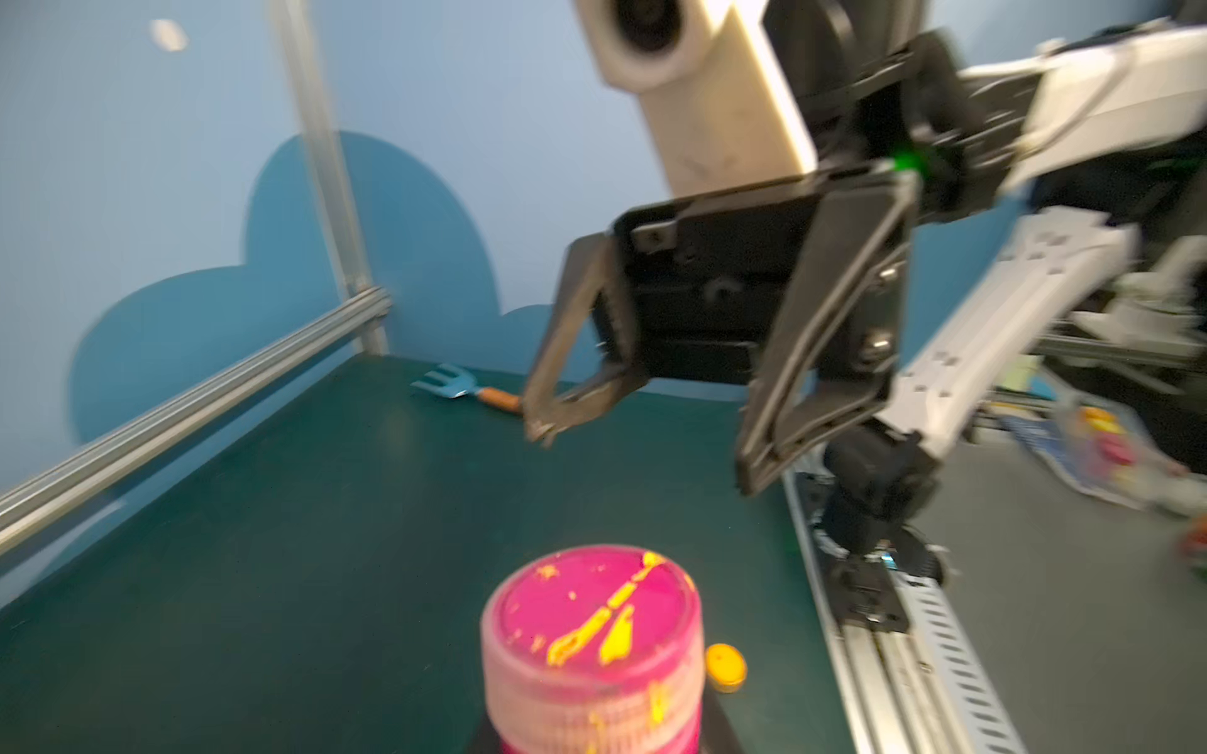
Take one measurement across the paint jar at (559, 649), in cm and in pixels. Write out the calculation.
Physical span ≈ 3.4 cm
Edge pixels: (481, 649), (704, 649)
Span in pixels = 704 - 481 = 223 px
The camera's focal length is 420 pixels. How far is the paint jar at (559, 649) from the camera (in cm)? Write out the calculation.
Distance = focal length · physical span / span in pixels = 420 · 3.4 / 223 = 6.4 cm
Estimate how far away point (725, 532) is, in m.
0.470
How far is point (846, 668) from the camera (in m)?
0.363
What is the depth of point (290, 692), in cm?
31.6
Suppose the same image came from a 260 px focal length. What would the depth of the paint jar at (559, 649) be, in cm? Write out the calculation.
Distance = focal length · physical span / span in pixels = 260 · 3.4 / 223 = 4.0 cm
